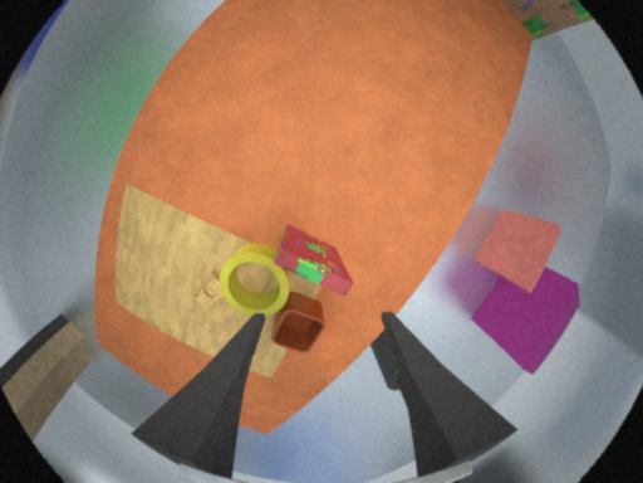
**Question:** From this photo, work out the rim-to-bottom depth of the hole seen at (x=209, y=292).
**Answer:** about 0.3 inches

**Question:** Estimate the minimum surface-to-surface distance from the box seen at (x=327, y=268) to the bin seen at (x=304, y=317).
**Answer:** about 3.1 inches

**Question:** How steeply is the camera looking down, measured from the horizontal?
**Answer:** about 74°

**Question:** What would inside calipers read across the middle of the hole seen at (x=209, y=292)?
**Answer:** about 0.8 inches

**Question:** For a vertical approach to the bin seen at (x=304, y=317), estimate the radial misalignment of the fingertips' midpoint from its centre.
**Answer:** about 5.5 inches

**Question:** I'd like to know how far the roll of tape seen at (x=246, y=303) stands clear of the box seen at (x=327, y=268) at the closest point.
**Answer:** about 1.0 inches

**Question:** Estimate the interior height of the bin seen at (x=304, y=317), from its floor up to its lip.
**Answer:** about 2.0 inches

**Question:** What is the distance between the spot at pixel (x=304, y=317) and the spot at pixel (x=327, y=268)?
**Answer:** about 7.0 inches

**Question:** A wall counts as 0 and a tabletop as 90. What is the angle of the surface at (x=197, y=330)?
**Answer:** about 90°

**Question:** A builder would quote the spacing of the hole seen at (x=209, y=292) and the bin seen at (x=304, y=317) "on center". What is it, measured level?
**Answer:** about 6.0 inches

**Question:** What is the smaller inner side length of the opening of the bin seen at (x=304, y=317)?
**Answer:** about 2.3 inches

